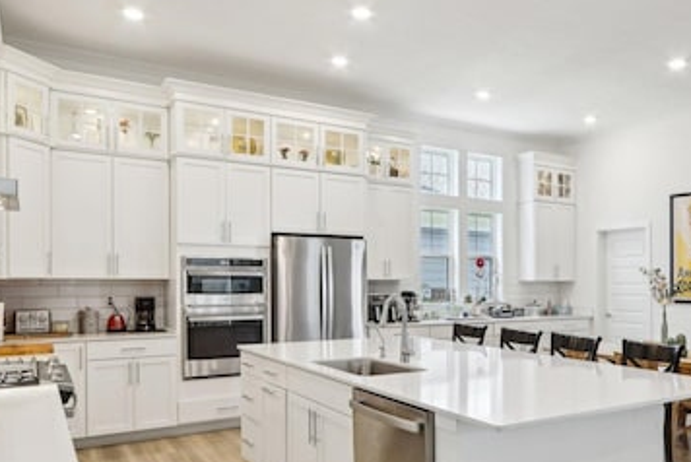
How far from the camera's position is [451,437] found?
2.10m

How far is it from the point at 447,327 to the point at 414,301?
0.48 m

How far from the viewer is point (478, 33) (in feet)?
15.3

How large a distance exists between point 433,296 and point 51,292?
383cm

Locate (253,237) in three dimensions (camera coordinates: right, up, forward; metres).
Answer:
(-0.78, -0.07, 5.63)

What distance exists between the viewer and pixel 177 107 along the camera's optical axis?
217 inches

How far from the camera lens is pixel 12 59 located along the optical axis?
493 centimetres

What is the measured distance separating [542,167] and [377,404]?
18.6ft

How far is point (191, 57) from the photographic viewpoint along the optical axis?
553 cm

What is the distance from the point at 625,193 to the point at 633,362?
4054 mm

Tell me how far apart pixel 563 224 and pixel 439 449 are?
5.97 metres

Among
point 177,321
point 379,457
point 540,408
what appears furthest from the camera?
point 177,321

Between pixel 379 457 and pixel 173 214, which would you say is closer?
pixel 379 457

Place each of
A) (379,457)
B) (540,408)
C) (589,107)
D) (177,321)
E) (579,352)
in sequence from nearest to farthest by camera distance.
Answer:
1. (540,408)
2. (379,457)
3. (579,352)
4. (177,321)
5. (589,107)

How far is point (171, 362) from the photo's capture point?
5263mm

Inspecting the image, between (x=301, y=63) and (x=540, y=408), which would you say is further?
(x=301, y=63)

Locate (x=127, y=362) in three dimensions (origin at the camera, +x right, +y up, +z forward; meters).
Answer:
(-1.69, -1.05, 5.13)

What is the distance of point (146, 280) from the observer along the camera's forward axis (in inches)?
224

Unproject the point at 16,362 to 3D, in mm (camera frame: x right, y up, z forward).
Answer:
(-1696, -703, 3488)

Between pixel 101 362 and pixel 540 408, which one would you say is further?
pixel 101 362

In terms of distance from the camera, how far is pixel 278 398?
3.67 m

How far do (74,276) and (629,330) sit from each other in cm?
579

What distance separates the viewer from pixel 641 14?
4.16 metres
